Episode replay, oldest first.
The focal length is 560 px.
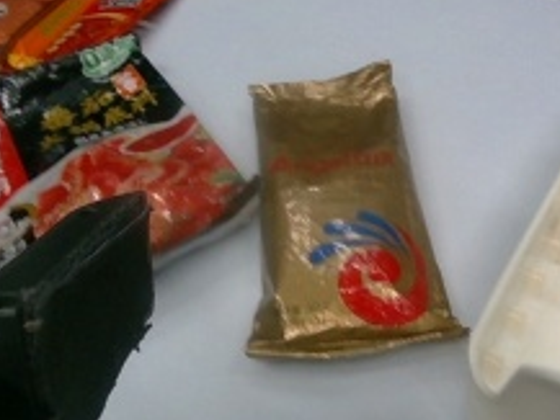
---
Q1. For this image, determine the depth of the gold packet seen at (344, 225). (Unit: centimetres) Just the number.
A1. 26.5

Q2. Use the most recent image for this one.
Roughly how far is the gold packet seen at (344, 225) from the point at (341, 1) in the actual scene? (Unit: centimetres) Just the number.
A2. 28.1

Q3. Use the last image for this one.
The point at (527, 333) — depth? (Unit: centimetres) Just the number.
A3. 24.7

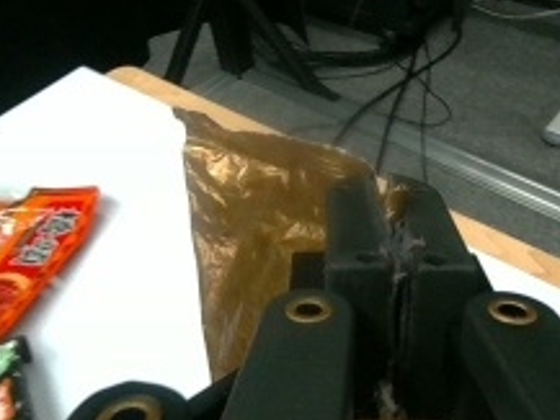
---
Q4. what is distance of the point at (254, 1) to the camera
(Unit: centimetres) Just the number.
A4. 158.2

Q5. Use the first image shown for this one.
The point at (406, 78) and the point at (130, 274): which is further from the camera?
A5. point at (406, 78)

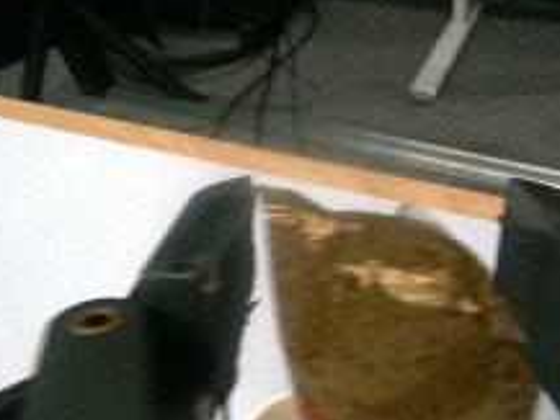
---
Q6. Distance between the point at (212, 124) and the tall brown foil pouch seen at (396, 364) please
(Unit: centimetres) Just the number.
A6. 143.6

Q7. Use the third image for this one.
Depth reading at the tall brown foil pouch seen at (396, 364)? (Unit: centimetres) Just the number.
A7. 14.4

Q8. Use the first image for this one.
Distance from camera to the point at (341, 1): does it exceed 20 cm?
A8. yes

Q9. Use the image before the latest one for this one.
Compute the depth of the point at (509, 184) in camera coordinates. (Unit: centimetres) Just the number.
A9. 131.6

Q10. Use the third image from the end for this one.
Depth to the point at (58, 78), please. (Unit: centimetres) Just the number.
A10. 37.8

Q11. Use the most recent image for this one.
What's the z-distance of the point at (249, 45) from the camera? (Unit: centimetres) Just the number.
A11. 175.5

